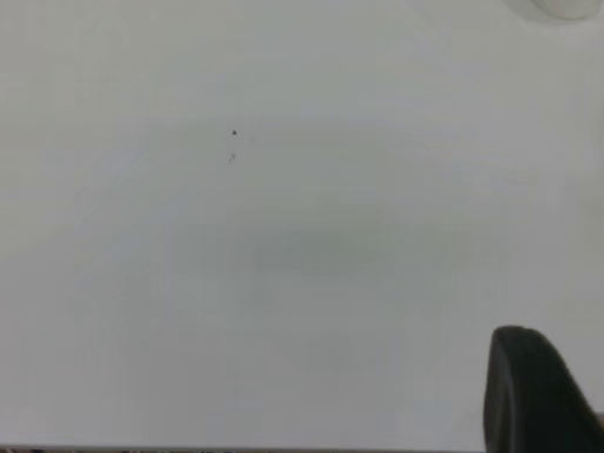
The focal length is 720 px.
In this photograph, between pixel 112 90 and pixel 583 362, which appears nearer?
pixel 583 362

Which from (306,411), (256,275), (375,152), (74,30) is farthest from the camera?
(74,30)

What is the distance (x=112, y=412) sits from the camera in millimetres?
470

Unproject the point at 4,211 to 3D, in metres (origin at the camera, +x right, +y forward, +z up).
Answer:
(-0.218, 0.535, 0.011)

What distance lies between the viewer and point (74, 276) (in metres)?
0.511

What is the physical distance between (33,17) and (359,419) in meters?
0.426

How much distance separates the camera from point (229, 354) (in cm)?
48.4

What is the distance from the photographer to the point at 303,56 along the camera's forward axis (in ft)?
1.934

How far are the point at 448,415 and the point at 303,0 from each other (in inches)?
14.17

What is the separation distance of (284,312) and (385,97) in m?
0.193

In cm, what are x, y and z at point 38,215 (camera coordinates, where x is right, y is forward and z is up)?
(-19.2, 53.3, 0.8)

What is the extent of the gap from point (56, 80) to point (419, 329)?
1.142 feet

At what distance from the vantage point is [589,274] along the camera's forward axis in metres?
0.500

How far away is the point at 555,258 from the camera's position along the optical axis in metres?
0.506

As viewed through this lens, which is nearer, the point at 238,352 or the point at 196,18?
the point at 238,352

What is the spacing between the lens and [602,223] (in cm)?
51.7

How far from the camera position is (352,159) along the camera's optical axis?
1.790 feet

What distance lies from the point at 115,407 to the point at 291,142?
9.02 inches

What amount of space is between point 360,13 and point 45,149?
0.278 metres

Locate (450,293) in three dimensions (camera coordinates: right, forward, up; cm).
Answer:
(10.2, 49.8, -4.6)

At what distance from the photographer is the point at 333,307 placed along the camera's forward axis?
496 millimetres

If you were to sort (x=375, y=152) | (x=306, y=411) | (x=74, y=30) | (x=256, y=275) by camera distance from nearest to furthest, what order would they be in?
(x=306, y=411) < (x=256, y=275) < (x=375, y=152) < (x=74, y=30)

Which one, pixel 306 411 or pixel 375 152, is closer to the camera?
pixel 306 411
